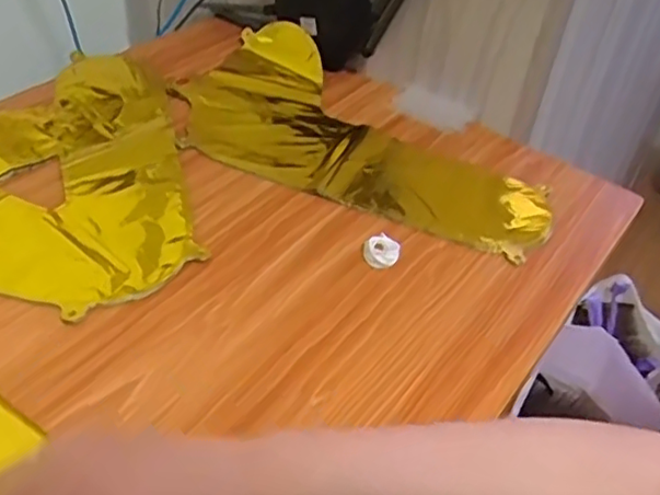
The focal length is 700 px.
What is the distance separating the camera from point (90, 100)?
697 millimetres

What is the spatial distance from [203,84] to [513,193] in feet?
1.11

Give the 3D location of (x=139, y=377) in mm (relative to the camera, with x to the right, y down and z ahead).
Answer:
(-127, 86, 467)

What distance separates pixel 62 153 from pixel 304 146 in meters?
0.22

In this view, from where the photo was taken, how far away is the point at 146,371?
18.49 inches

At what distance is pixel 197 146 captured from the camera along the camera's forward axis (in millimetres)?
658

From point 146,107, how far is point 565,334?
2.597 ft

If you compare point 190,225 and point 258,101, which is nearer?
point 190,225

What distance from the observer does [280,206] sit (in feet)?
1.98

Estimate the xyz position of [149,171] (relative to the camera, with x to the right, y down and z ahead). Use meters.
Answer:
(-0.161, -0.068, 0.627)

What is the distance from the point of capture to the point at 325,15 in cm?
76.4

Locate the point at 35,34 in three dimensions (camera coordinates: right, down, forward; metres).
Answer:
(-0.368, -0.266, 0.879)

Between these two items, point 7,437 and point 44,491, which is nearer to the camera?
point 44,491

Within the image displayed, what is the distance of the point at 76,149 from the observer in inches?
25.40

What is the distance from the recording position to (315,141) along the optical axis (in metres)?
0.69

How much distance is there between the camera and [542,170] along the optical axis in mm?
713

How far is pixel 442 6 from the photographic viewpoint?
69.1 centimetres

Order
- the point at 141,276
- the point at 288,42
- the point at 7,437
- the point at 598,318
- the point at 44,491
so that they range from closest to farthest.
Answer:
1. the point at 44,491
2. the point at 7,437
3. the point at 141,276
4. the point at 288,42
5. the point at 598,318

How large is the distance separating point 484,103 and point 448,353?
33.5cm

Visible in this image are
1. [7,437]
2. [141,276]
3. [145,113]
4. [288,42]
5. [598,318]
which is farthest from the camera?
[598,318]

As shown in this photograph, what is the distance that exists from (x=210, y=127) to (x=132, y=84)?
112 mm

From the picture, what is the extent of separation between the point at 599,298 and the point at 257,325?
986mm

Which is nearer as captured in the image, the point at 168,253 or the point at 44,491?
the point at 44,491
